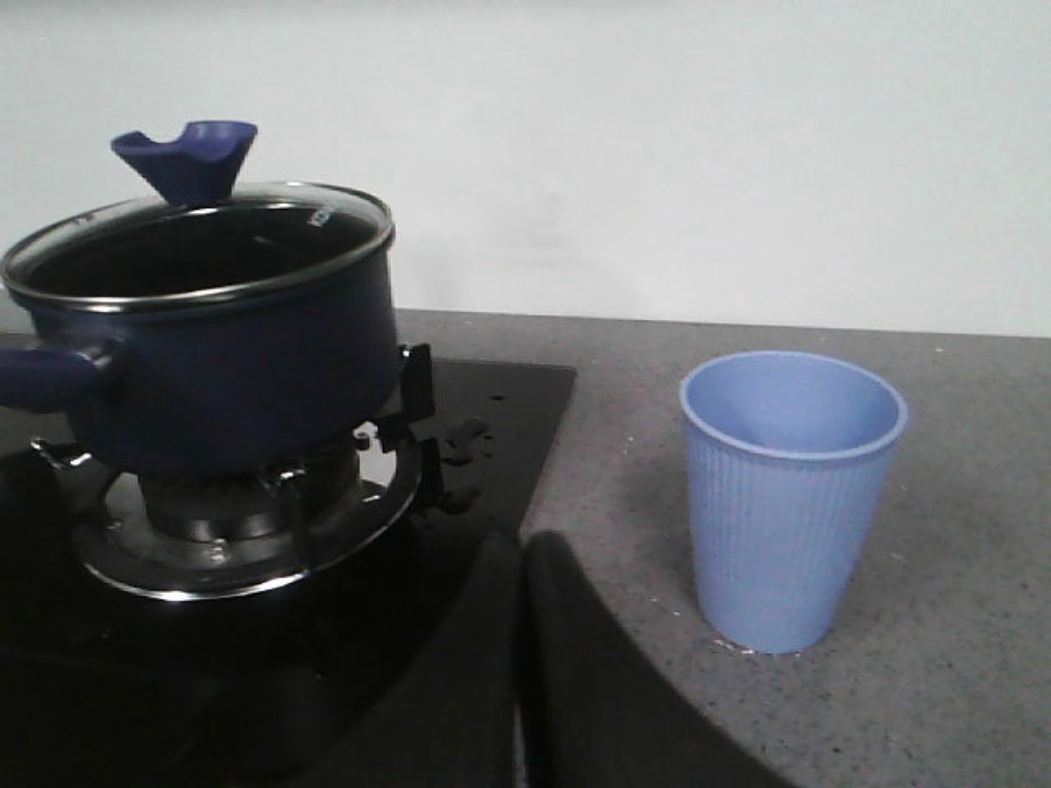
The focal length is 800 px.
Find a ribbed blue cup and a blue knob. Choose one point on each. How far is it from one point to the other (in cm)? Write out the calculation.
Ribbed blue cup: pixel (789, 494), depth ≈ 27.6 cm
Blue knob: pixel (186, 160), depth ≈ 34.2 cm
Gap in the image plane ≈ 26.8 cm
Depth gap = 34.2 - 27.6 = 6.6 cm
Distance = √(gap in the image plane² + depth gap²) = √(26.8² + 6.6²) = 27.6 cm
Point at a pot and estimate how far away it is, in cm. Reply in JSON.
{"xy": [232, 378], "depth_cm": 32.5}
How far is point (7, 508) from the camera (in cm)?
43.5
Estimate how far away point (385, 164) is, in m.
0.60
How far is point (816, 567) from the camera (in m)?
0.30
